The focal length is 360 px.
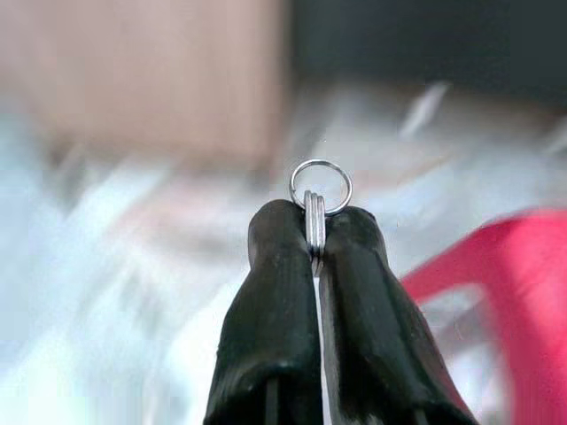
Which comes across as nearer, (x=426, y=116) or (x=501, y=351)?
(x=501, y=351)

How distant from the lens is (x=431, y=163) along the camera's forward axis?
0.952m

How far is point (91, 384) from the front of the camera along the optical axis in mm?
687

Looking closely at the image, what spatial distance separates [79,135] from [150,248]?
304 mm

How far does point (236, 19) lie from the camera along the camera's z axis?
0.522m

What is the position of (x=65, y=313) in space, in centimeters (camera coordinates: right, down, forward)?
(-46.6, 21.7, 75.6)

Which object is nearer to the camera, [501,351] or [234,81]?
[501,351]

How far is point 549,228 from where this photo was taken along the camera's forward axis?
37.2cm

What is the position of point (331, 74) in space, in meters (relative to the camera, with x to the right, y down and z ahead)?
(0.106, -0.313, 0.820)

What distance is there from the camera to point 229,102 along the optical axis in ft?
2.210

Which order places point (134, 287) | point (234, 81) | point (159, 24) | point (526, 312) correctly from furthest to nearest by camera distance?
point (134, 287)
point (234, 81)
point (159, 24)
point (526, 312)

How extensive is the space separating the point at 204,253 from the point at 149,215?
173mm

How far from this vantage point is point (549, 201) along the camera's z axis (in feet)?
2.934

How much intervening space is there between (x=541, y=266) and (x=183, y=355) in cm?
62.9

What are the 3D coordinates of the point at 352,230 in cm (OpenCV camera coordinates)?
(1.6, 0.5, 8.6)

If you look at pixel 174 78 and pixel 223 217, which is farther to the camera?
pixel 223 217

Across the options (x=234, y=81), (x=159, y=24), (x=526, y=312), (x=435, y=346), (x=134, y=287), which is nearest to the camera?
(x=435, y=346)

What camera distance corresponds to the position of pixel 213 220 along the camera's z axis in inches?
34.00

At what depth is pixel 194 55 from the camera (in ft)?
1.919

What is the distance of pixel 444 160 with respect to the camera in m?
0.958

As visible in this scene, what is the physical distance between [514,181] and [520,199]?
5.9 cm

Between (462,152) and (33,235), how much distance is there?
43.52 inches

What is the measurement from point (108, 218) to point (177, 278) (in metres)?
0.239
